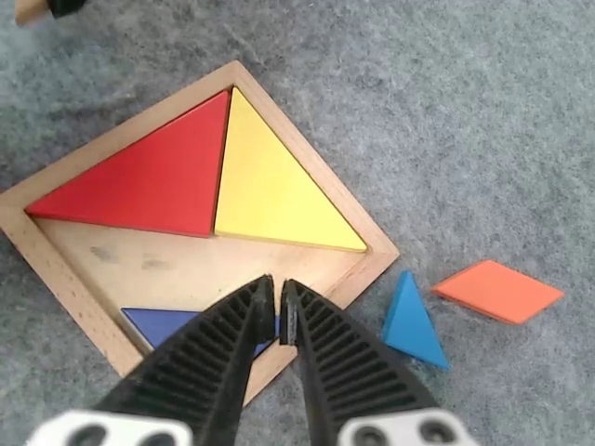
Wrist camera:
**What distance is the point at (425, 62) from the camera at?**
Looks like 0.24m.

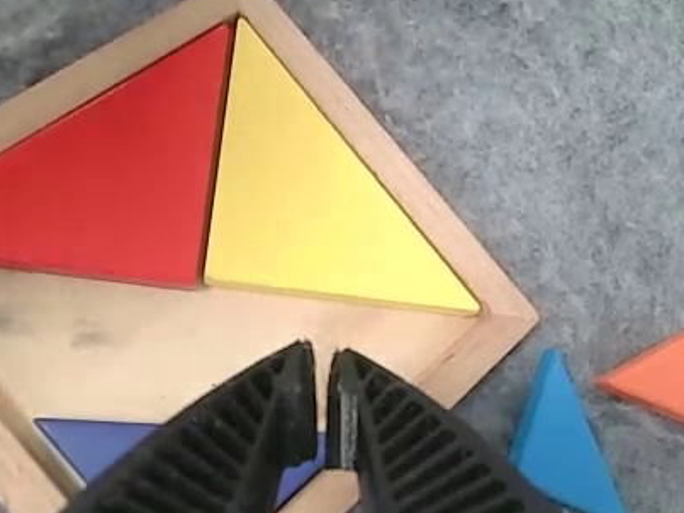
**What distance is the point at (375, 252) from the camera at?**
Looks like 0.19m.

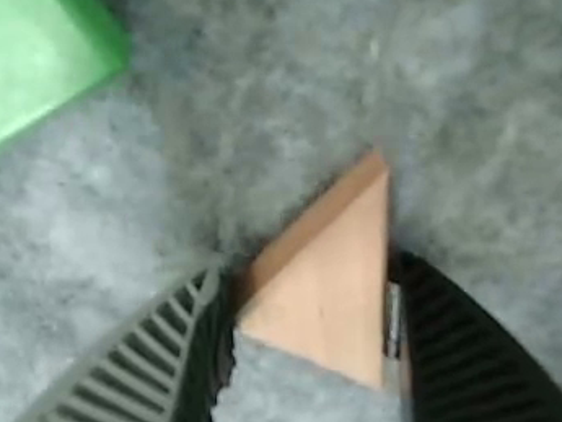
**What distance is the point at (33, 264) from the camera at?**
Looks like 0.12m.

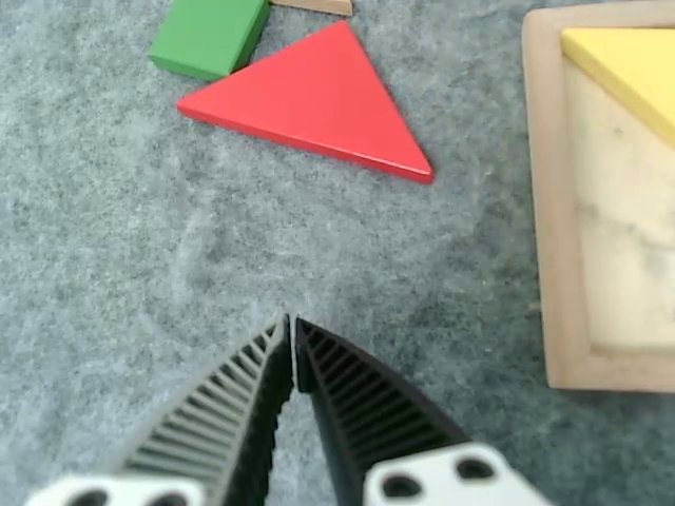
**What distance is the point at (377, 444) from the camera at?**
Looks like 0.08m.

